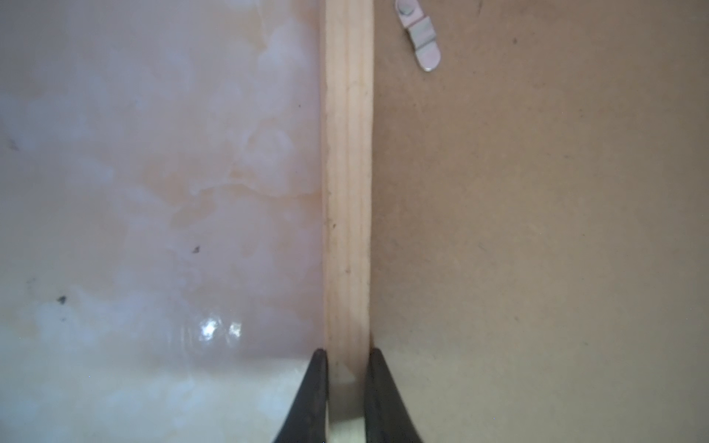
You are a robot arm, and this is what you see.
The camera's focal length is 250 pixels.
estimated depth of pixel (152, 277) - 8.8 cm
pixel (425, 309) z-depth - 10.6 cm
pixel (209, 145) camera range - 8.3 cm
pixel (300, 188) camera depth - 9.0 cm
